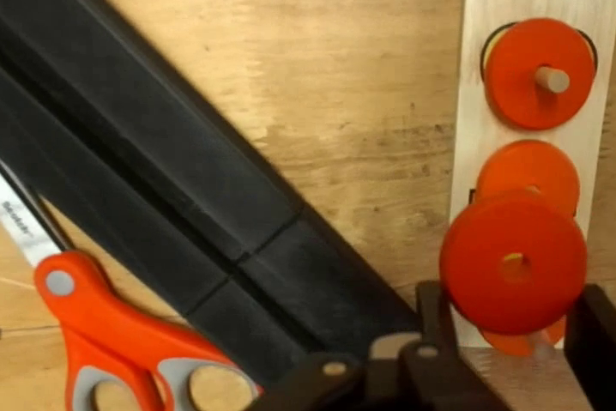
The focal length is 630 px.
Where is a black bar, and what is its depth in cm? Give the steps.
Pixel: (189, 195)
Endpoints: (57, 208), (179, 73)
Span in pixels = √((179 − 57)² + (208 − 73)²) = 182 px
Physical span ≈ 6.6 cm
Distance from the camera = focal length × physical span / span in pixels = 630 × 6.6 / 182 = 22.8 cm
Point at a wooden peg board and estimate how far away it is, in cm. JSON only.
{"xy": [475, 127], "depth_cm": 22.6}
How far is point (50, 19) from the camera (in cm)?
20.5
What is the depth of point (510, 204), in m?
0.150
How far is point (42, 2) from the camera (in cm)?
20.3
